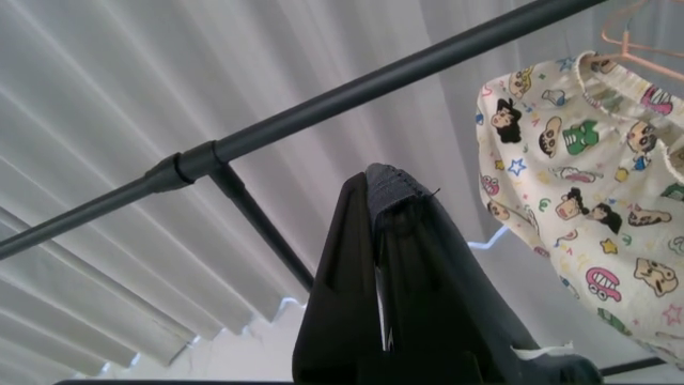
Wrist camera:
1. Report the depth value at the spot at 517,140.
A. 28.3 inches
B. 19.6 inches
B
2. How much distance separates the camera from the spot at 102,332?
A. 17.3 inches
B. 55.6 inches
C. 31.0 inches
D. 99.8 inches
B
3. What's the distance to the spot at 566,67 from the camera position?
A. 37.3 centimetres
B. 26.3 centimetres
A
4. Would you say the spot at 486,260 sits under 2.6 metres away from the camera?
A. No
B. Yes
B
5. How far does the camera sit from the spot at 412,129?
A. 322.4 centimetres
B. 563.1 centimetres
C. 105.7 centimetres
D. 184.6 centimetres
C
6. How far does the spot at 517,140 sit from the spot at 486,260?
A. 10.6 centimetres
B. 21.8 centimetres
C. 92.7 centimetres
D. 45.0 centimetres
C
